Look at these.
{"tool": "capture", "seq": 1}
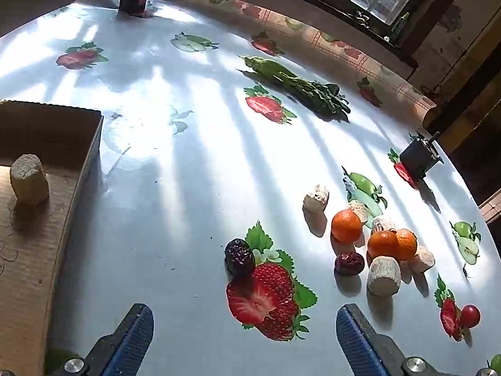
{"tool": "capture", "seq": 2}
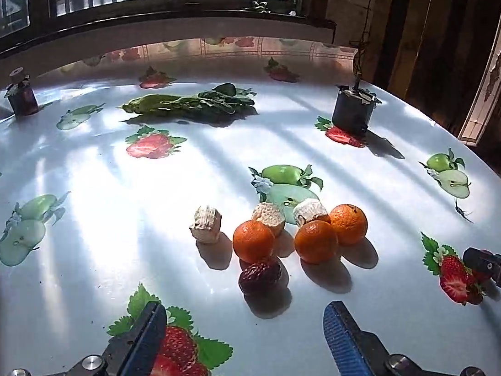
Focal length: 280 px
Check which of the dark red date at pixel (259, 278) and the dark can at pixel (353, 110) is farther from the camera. The dark can.
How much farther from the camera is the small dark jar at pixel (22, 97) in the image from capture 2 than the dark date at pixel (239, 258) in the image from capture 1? 0.190 m.
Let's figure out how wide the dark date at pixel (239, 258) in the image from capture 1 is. 0.020 m.
